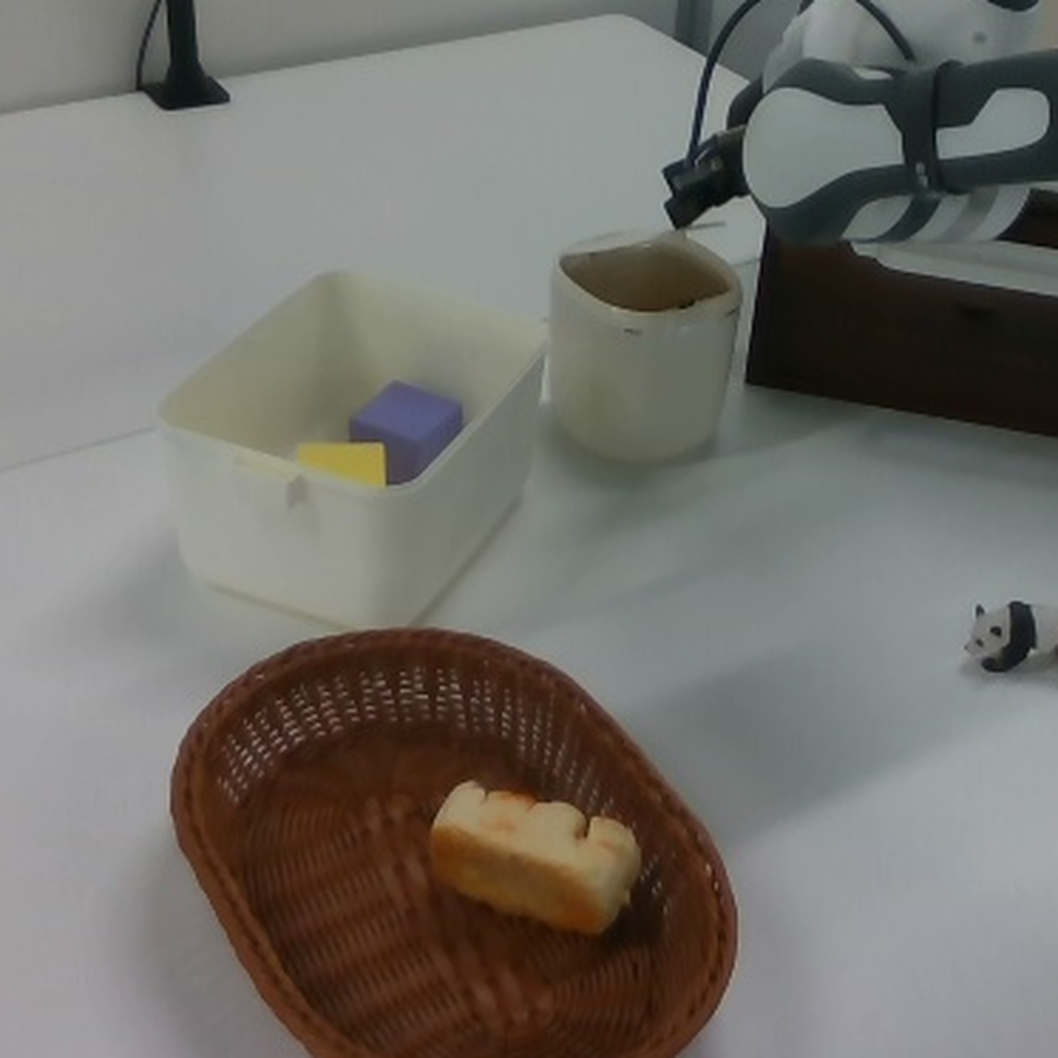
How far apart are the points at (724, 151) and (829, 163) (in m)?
0.238
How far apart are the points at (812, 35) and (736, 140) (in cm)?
10.5
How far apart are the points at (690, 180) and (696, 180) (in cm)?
0.4
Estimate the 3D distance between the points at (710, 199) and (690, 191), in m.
0.046
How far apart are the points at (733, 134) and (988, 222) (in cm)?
21.2
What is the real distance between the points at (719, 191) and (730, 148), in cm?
6.7
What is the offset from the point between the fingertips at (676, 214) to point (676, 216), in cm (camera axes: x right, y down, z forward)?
0.0, 0.5, -2.1
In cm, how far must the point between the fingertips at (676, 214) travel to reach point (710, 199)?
6.5
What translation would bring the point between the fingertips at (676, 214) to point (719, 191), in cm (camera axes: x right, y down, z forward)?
2.9, -0.7, -6.4
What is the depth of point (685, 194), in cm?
116.1
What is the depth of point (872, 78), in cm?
95.3
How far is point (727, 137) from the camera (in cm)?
114.2
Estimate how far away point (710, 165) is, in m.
1.161
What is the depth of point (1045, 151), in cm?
82.0
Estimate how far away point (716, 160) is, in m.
1.158
